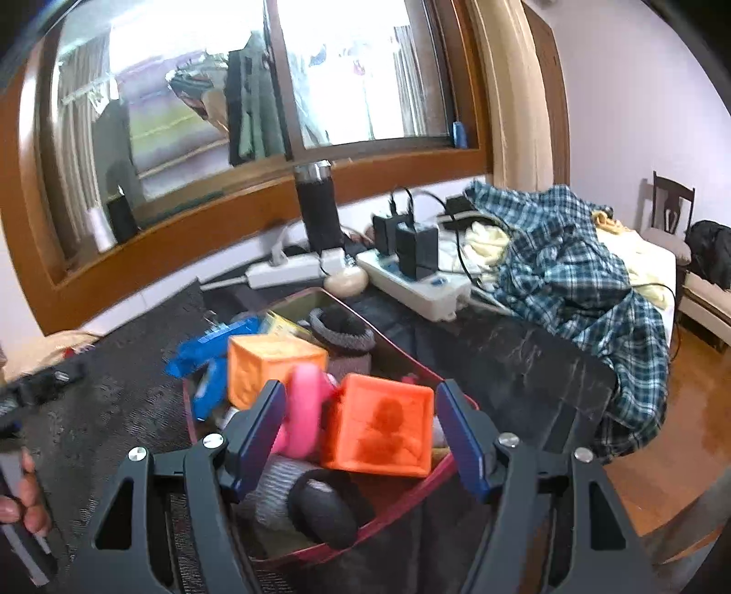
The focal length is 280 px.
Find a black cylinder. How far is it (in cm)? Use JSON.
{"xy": [315, 188], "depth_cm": 46.3}
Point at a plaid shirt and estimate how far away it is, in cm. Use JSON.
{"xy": [559, 279], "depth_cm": 31.6}
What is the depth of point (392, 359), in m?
0.24
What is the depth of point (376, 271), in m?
0.41
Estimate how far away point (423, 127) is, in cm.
94.5
